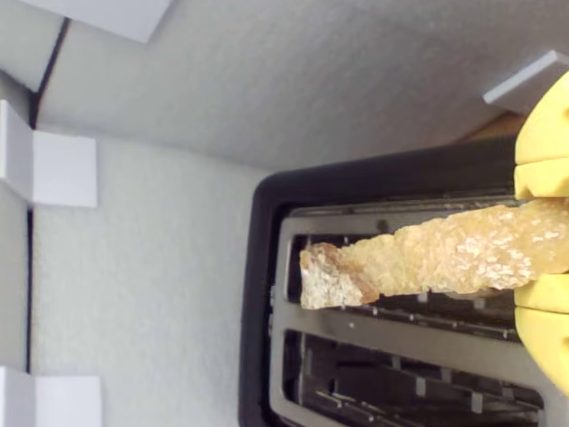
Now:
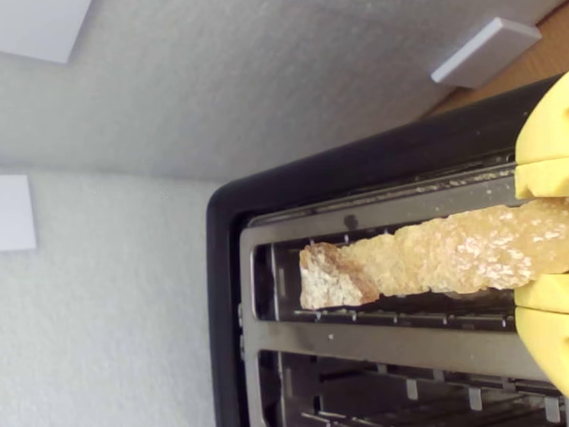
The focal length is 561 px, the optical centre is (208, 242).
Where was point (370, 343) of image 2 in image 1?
[387, 336]
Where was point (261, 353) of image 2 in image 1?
[287, 332]
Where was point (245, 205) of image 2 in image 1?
[289, 196]
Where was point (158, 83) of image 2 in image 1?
[226, 72]
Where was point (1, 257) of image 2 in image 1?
[66, 210]
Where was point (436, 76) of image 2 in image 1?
[487, 97]
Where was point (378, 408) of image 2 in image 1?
[387, 399]
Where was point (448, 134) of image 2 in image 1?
[484, 160]
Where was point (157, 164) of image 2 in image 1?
[212, 145]
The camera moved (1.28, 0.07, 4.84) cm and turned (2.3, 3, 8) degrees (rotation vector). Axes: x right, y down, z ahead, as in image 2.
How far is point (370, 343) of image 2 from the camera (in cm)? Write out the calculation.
Same point in image 1: (387, 336)
Lens distortion: small
Without the rotation = (387, 336) rotated by (-2.3, -3, -8) degrees = (369, 334)
Parallax in y = 334 - 343 = -9 px, too small to triangulate
Depth by eye ≈ 31.7 cm
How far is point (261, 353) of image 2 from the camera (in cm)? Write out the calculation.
Same point in image 1: (287, 332)
Lens distortion: small
Without the rotation = (287, 332) rotated by (-2.3, -3, -8) degrees = (271, 345)
Parallax in x = 271 - 261 = 10 px
Pixels from centre = 271 - 208 = 63 px
Depth = (focal length * move right - pixels from centre * move ahead) / parallax = (561 * 1.28 - 63 * 4.84) / 10 = (718.08 - 304.92) / 10 = 413.16 / 10 = 41.3 cm
